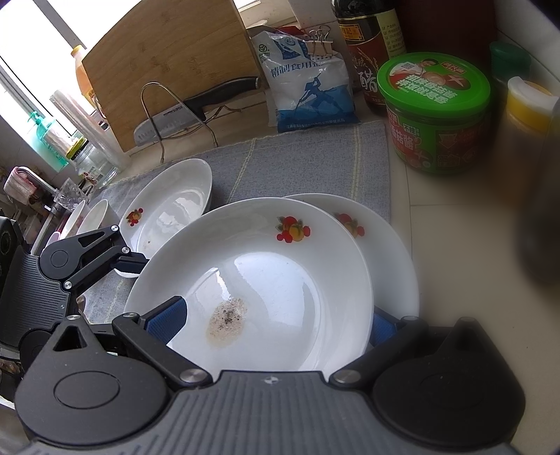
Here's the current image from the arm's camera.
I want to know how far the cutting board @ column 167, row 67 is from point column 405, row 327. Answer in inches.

That's roughly 17.7 inches.

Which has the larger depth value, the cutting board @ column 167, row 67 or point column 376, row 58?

Looks like the cutting board @ column 167, row 67.

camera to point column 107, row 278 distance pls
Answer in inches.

13.4 inches from the camera.

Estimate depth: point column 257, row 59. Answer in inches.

Point column 257, row 59 sits about 11.8 inches away.

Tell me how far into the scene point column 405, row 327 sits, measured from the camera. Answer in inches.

Somewhere near 3.2 inches.

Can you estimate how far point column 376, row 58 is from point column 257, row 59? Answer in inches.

Best guess: 6.9 inches.

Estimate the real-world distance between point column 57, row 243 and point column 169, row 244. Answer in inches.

Roughly 4.4 inches.

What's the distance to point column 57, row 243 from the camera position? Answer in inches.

The depth is 6.8 inches.

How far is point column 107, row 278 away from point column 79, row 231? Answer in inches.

roughly 5.2 inches

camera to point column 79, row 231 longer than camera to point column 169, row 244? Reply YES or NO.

YES.

